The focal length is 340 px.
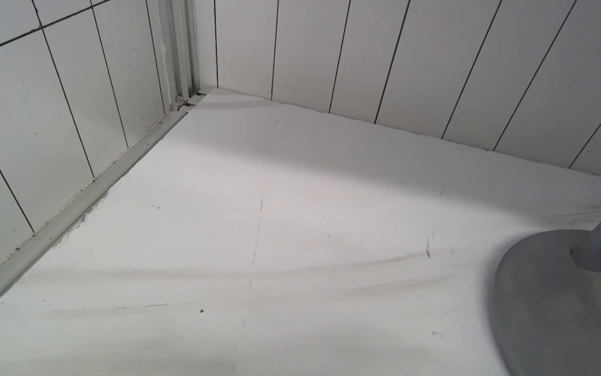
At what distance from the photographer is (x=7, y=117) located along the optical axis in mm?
241

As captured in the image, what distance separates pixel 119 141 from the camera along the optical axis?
1.197 feet

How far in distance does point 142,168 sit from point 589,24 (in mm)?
419

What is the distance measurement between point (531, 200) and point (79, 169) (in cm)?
41.8

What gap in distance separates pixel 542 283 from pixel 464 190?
104 mm

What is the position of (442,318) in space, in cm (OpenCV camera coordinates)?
(8.5, 7.6, 22.3)

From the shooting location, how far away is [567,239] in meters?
0.284

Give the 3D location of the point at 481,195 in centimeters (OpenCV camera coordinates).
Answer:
(15.4, 0.8, 32.7)

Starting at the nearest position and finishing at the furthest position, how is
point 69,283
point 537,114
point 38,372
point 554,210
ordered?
1. point 38,372
2. point 69,283
3. point 554,210
4. point 537,114

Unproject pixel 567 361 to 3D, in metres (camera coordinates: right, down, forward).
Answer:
(0.144, 0.090, 0.205)

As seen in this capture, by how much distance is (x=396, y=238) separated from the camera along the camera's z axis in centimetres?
27.3

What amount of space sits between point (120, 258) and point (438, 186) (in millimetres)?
272

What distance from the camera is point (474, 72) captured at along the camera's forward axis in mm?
396

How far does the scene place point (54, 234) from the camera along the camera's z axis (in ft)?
0.805

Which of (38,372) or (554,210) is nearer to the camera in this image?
(38,372)

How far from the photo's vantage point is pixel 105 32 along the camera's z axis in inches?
12.64

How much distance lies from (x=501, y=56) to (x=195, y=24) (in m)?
0.336

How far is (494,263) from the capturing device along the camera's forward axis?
268 millimetres

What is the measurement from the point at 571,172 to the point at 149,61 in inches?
17.78

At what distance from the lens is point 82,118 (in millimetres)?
311

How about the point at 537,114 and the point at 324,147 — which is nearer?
the point at 324,147

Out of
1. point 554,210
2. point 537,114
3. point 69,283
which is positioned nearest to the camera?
point 69,283

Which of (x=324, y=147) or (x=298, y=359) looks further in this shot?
(x=324, y=147)
